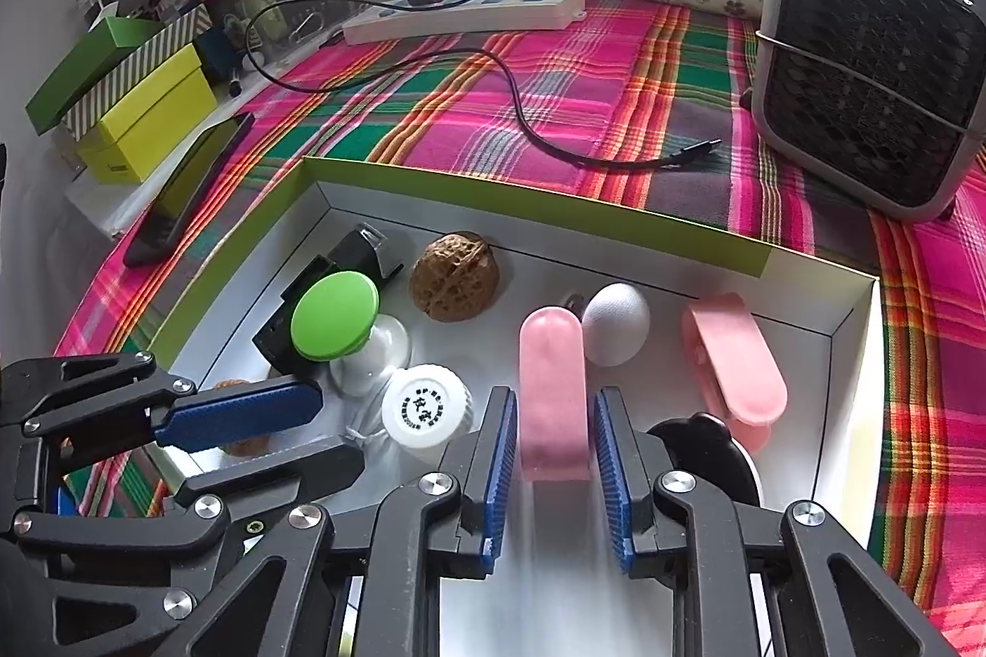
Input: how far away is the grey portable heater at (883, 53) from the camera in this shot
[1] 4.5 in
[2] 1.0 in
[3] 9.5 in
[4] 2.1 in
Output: [1] 4.5 in
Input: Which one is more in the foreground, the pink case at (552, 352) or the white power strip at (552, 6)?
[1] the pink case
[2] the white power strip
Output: [1] the pink case
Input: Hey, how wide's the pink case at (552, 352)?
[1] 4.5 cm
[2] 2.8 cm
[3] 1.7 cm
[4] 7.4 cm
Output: [3] 1.7 cm
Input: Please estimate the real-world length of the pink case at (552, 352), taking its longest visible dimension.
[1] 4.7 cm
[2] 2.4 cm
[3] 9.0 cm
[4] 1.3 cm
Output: [1] 4.7 cm
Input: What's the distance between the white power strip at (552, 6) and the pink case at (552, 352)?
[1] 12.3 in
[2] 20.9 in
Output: [1] 12.3 in
